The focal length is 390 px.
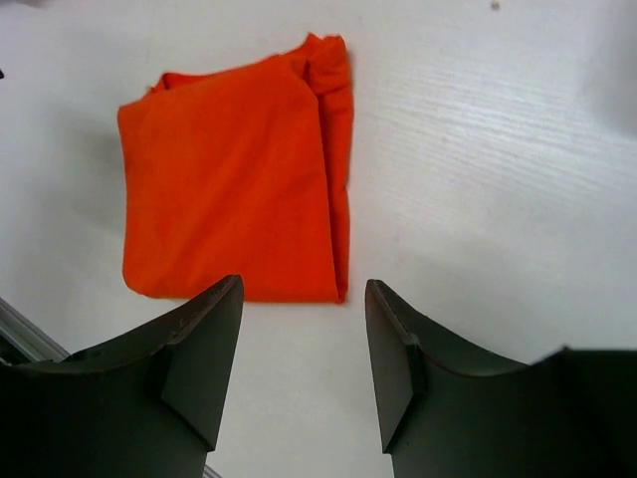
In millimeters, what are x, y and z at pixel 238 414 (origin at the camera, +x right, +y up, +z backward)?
(-80, -170, -388)

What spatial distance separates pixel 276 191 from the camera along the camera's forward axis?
1.054ft

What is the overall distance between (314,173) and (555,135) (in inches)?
6.88

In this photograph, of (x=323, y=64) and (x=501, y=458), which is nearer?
(x=501, y=458)

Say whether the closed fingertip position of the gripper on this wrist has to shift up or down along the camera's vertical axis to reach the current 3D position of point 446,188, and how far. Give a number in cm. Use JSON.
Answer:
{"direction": "up", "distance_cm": 5.9}

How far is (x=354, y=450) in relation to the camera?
335 millimetres

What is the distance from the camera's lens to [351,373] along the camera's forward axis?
1.094ft

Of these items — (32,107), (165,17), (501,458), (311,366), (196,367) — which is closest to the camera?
(501,458)

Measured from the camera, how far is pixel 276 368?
1.202 ft

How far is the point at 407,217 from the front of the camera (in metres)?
0.310

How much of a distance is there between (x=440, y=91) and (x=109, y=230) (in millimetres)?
393

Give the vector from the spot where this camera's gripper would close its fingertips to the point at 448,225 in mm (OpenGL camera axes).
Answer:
(105, 31, -148)

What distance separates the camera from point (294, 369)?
14.08 inches

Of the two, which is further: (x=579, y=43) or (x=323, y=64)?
(x=323, y=64)

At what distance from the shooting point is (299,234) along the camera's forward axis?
1.049ft

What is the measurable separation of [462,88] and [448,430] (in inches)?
11.24

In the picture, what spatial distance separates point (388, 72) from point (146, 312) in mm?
354

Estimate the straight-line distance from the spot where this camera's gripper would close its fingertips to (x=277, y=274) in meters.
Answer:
0.180

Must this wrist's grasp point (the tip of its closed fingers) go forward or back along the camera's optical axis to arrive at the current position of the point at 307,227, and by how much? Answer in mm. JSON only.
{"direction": "forward", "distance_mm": 169}

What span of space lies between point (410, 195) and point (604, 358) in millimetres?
282

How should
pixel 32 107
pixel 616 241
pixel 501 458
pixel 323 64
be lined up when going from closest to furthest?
pixel 501 458 < pixel 616 241 < pixel 323 64 < pixel 32 107

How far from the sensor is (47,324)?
1.726 ft

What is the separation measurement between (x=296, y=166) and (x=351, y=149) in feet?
0.167

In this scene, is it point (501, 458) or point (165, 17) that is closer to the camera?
point (501, 458)

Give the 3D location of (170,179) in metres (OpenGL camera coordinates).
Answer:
(-0.138, 0.061, -0.361)

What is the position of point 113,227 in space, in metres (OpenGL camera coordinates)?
(-0.243, 0.021, -0.458)

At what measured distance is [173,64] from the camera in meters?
0.413
